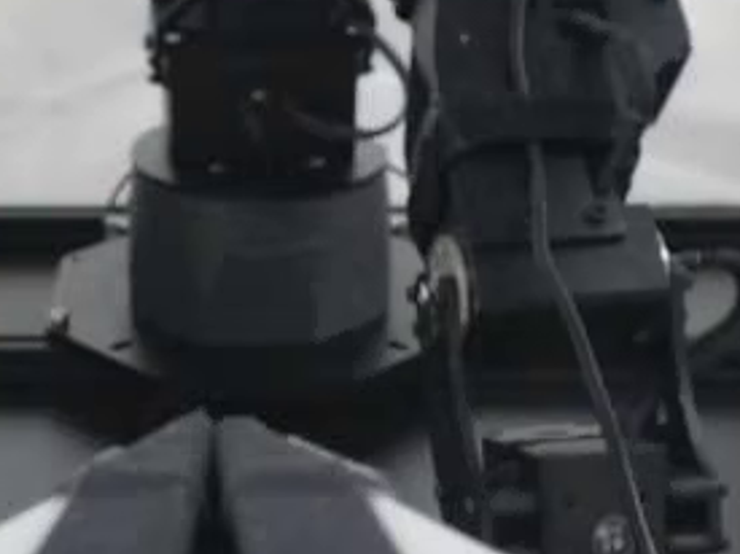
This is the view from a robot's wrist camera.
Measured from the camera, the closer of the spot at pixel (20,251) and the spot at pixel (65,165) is the spot at pixel (20,251).
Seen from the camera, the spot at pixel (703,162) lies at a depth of 988 mm.
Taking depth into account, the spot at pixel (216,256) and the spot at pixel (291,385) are 65 mm apart.
